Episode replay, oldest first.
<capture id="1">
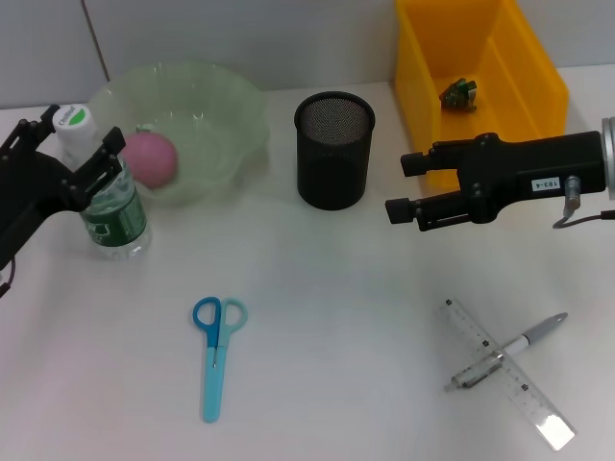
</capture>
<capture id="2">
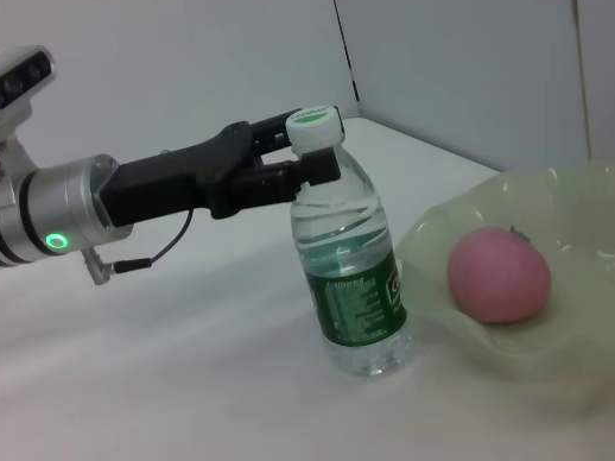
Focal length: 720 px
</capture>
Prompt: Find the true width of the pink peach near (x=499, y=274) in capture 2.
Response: 6.5 cm.

